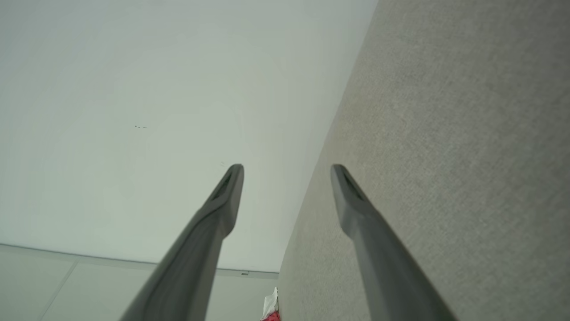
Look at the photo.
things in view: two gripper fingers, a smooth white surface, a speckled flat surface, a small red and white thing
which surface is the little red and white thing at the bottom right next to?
the grey textured surface

Depth of point x=270, y=272 minus depth of point x=152, y=31 (inches)?
approximately 24.5 in

distance from camera to point x=497, y=200 (inches)?
approximately 5.0 in

The point located at x=271, y=309 and point x=340, y=296: which of them is farther from the lens?
the point located at x=271, y=309

What distance separates point x=321, y=61 from the camera (inches)?
approximately 22.2 in

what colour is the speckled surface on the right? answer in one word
grey

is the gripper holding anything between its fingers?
no, there's nothing between the fingers.

